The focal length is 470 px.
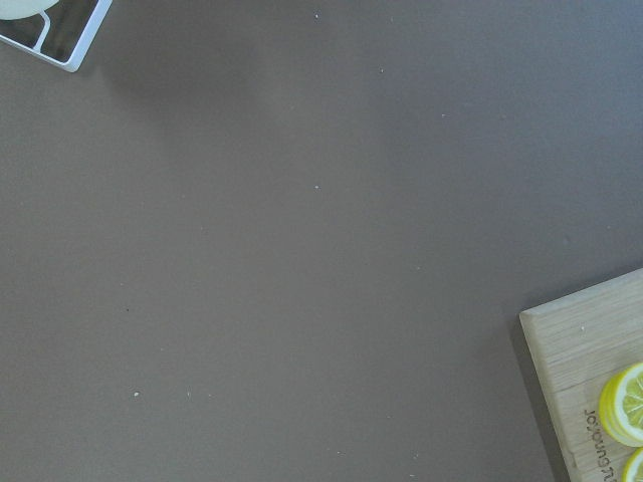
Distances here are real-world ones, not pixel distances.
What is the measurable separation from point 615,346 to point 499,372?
0.091 meters

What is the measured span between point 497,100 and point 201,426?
34.7 cm

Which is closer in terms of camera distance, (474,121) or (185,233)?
(185,233)

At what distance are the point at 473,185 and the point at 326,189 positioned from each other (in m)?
0.120

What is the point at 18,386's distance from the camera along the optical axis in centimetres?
34.0

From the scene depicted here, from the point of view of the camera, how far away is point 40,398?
341mm

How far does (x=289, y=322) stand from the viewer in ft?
1.181

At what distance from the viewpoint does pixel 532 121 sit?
1.260 ft

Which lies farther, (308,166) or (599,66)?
(599,66)

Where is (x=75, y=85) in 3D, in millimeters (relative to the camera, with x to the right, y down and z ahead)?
(-185, -119, 350)

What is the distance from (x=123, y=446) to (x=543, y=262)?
1.168ft

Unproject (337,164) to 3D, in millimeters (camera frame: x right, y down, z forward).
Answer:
(12, -63, 367)

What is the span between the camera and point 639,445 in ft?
1.160

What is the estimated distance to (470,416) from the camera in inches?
14.63

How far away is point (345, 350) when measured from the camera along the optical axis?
36.4cm

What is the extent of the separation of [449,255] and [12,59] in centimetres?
36.5

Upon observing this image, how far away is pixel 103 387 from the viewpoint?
0.346m

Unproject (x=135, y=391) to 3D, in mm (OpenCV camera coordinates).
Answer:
(-139, 110, 348)

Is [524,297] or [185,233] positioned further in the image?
[524,297]

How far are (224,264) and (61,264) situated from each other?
11.9 cm

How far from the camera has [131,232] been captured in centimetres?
35.1
